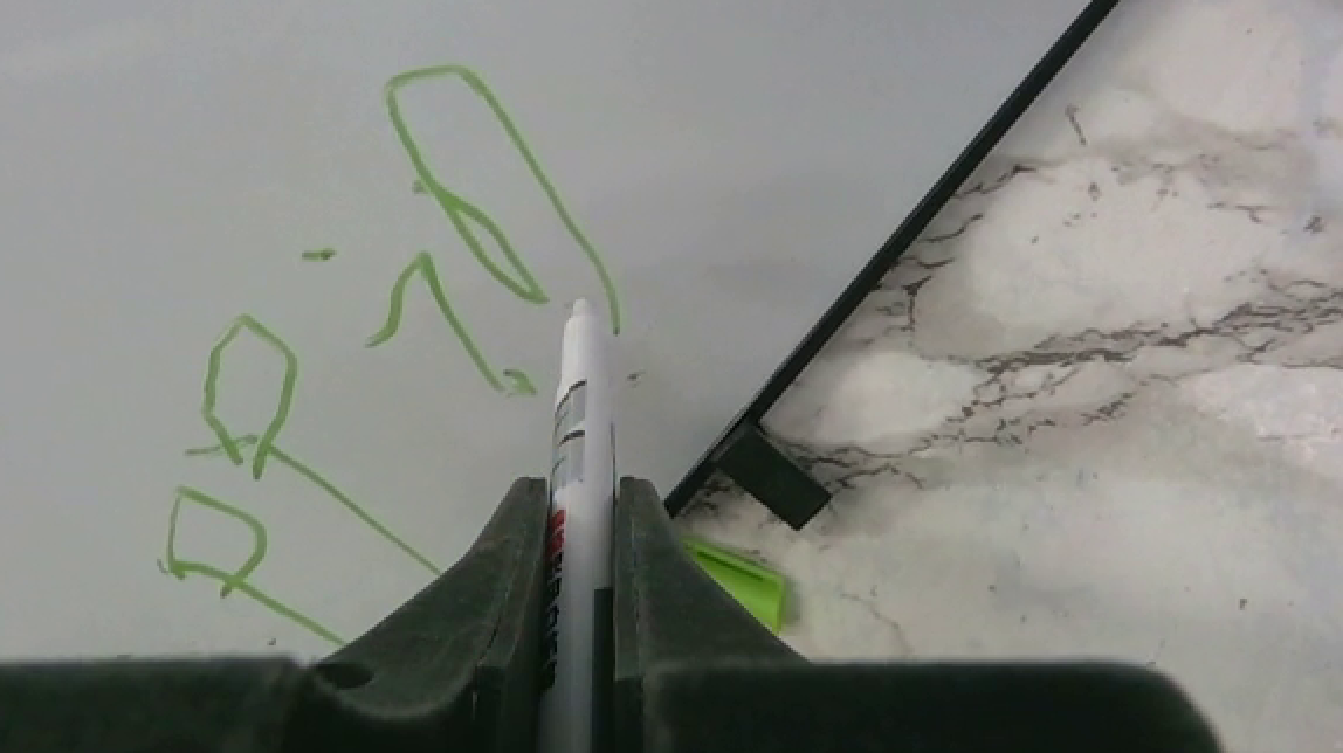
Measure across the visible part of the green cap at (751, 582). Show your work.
Physical size ≈ 3.0 cm
Opposite edges: (701, 538), (782, 609)
Apparent size = √((782 - 701)² + (609 - 538)²) = 108 px
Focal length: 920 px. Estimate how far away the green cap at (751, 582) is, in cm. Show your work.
Distance = focal length · physical size / apparent size = 920 · 3.0 / 108 = 25.6 cm
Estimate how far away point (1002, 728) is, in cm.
3.1
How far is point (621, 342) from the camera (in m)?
0.211
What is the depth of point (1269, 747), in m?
0.200
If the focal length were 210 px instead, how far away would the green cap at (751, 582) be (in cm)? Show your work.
Distance = focal length · physical size / apparent size = 210 · 3.0 / 108 = 5.8 cm
